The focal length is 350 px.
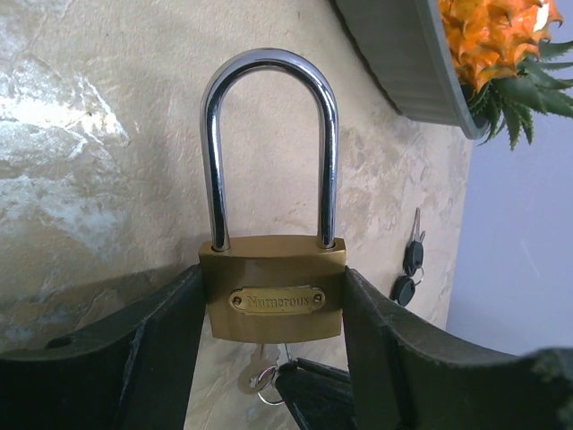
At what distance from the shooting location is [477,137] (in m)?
0.268

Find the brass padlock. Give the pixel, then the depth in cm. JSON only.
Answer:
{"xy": [273, 299], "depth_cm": 13.8}

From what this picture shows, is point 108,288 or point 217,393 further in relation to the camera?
point 217,393

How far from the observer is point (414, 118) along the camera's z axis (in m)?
0.284

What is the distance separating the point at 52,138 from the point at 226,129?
0.070 m

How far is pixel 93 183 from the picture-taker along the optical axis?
11.7cm

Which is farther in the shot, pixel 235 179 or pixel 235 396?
pixel 235 396

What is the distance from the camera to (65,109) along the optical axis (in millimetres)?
107

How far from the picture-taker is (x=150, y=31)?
12.4 centimetres

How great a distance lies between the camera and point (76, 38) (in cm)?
10.7

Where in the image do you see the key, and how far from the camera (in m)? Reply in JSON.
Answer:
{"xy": [256, 372], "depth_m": 0.199}

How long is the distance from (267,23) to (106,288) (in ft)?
0.451

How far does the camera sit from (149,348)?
8.5cm

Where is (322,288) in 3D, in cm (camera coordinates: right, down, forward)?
(1.2, 2.8, 13.9)

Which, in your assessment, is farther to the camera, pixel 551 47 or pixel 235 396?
pixel 551 47

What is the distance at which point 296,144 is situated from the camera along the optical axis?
0.649 feet

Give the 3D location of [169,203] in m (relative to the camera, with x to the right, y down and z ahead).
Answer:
(-0.049, -0.006, 0.140)

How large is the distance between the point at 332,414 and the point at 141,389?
0.106 meters

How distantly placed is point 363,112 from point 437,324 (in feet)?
1.273
